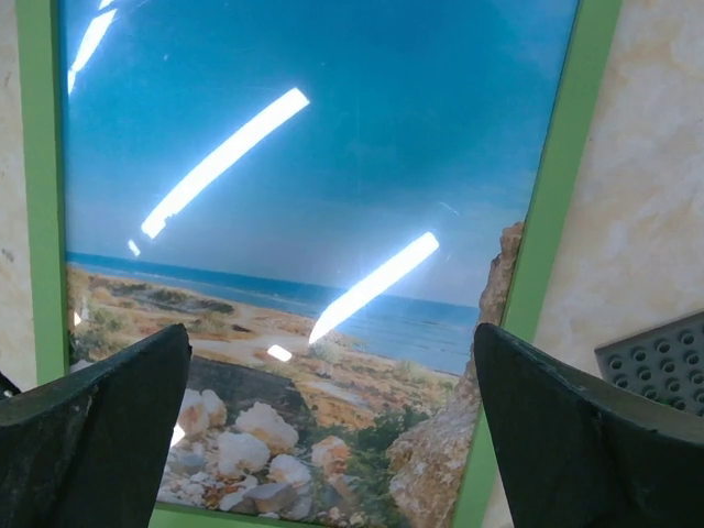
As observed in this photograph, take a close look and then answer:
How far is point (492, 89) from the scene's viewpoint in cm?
28.6

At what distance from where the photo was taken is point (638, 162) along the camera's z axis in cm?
30.0

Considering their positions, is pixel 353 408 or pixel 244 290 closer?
pixel 244 290

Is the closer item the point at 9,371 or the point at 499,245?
the point at 499,245

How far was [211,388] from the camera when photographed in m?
0.35

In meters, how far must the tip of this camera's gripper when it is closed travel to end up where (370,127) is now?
0.18

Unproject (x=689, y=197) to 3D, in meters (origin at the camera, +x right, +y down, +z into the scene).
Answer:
(0.216, -0.043, 0.305)

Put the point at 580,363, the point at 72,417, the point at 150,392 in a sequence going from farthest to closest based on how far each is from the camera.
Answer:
1. the point at 580,363
2. the point at 150,392
3. the point at 72,417

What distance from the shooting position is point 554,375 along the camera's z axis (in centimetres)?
9.9

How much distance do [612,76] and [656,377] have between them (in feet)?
0.68

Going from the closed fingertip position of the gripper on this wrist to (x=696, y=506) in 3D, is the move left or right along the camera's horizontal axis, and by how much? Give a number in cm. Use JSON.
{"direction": "right", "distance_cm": 4.9}

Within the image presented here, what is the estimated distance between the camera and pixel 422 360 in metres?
0.34

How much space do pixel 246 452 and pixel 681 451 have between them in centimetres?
35.1

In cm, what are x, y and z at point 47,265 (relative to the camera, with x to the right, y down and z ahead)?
(-20.5, 0.1, 31.5)

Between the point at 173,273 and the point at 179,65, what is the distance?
0.13m

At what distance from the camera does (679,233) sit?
1.022 ft

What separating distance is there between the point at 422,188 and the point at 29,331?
11.92 inches

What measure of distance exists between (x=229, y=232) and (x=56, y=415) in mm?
247

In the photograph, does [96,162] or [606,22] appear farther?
[96,162]

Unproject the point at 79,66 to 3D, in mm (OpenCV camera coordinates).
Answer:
(-166, -120, 285)

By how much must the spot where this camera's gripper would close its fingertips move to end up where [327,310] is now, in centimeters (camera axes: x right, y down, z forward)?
(-1.1, 1.1, 18.3)

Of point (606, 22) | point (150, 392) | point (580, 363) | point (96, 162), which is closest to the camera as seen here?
point (150, 392)

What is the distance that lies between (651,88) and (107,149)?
1.111ft

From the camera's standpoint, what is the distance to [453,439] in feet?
1.18

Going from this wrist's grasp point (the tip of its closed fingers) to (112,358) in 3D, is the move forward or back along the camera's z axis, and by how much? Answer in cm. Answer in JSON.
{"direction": "back", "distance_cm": 4.0}

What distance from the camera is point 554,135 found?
0.29 m

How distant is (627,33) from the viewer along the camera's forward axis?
28.0 cm
